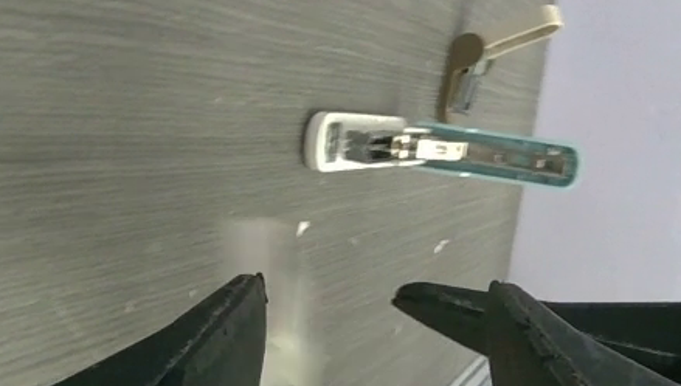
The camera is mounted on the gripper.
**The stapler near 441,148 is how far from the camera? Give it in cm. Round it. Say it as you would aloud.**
Thirty-nine centimetres.

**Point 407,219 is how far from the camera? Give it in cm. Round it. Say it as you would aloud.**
Forty-seven centimetres.

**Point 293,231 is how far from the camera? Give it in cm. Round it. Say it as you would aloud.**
Thirty-three centimetres.

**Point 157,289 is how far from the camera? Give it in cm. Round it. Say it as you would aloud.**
Twenty-five centimetres.

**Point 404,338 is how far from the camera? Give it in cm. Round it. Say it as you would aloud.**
Fifty-one centimetres.

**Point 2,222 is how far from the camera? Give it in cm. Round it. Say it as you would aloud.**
Nineteen centimetres.

